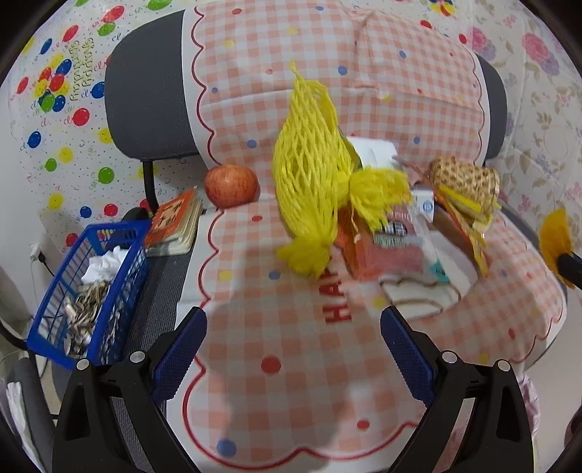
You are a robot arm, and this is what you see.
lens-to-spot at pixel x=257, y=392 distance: 13.9 centimeters
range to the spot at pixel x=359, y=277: 19.7 centimeters
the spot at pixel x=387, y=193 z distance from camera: 17.0 centimeters
